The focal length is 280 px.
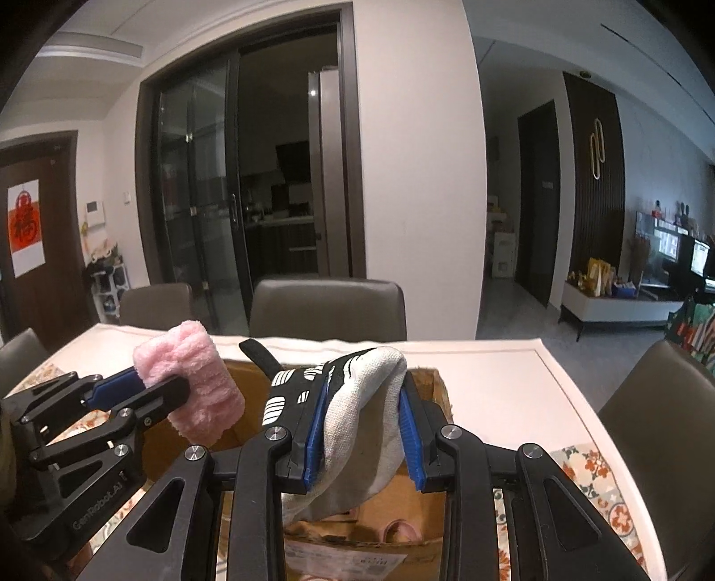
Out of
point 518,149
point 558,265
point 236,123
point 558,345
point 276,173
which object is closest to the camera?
point 236,123

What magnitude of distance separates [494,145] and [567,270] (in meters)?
2.04

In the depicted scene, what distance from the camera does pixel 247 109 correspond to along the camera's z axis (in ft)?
8.68

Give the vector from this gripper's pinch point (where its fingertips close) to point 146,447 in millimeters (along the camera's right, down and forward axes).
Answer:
(-171, 73, 18)

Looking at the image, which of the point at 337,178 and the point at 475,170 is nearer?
the point at 475,170

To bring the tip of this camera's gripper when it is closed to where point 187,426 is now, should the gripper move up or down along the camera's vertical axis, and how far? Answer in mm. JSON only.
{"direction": "down", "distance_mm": 35}

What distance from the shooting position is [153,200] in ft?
4.56

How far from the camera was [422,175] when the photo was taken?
3.661 ft

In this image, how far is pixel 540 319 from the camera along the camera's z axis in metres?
2.10

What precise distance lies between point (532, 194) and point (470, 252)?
82.14 inches

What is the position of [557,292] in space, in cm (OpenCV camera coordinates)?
(180.6, -14.8, 207.0)

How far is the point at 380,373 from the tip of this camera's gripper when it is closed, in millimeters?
36

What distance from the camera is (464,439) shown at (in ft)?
0.23

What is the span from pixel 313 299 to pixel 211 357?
18.11 inches

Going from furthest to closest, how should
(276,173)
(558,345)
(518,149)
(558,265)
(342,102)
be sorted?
1. (276,173)
2. (518,149)
3. (558,265)
4. (558,345)
5. (342,102)

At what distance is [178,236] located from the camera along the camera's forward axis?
1.51 m

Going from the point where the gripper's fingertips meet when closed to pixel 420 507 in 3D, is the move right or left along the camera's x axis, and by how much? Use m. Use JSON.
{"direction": "right", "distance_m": 0.058}

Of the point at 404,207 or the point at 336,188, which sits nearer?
the point at 404,207

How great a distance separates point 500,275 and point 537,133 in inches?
70.34

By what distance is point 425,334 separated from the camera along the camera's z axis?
1.43 m

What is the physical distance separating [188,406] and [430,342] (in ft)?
1.53

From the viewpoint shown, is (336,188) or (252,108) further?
(252,108)

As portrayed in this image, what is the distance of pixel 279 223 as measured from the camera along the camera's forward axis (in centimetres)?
321.4

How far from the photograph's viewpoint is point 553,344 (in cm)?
170.8

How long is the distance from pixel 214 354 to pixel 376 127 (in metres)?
1.25

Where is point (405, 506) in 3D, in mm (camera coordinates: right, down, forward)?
(44, 199, 222)

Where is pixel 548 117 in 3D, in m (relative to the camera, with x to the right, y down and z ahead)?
(1.791, -1.829, 1.705)
